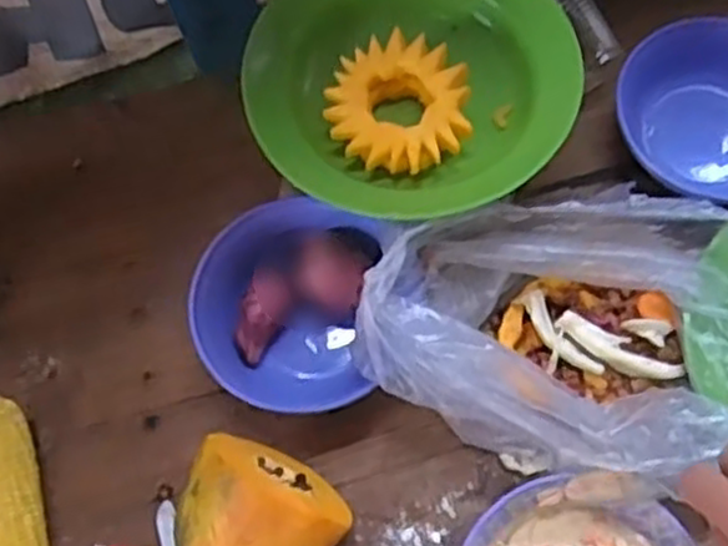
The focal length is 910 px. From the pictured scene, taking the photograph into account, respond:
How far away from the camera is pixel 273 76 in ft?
1.978

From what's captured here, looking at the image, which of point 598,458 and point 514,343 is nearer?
point 598,458

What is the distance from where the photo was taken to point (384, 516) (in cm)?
59.1

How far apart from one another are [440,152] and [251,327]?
0.176 meters

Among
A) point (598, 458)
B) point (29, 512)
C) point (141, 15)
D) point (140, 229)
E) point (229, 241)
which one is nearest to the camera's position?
point (598, 458)

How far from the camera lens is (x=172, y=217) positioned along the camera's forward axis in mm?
703

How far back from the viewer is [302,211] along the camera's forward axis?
2.104 feet

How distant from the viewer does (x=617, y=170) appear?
67.0 centimetres

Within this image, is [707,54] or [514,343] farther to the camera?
[707,54]

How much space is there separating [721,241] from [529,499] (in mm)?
226

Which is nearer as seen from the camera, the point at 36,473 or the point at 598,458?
the point at 598,458

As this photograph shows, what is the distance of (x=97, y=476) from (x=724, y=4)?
2.108 feet

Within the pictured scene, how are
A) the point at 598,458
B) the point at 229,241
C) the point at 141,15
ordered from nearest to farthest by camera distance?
the point at 598,458, the point at 229,241, the point at 141,15

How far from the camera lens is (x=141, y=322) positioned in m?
0.665

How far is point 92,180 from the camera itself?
71.9 centimetres

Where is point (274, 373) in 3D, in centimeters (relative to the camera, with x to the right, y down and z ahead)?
(-5.9, 6.8, 61.9)

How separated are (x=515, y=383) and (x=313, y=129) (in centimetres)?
22.0

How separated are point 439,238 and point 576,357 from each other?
0.395ft

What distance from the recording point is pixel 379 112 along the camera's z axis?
2.052ft

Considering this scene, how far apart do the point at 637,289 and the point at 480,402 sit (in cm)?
14.5

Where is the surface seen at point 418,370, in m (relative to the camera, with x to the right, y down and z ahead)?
(0.033, 0.059, 0.547)

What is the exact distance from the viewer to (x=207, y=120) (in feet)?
2.424

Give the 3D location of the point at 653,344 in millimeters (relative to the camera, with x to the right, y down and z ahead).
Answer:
(193, 48, 589)
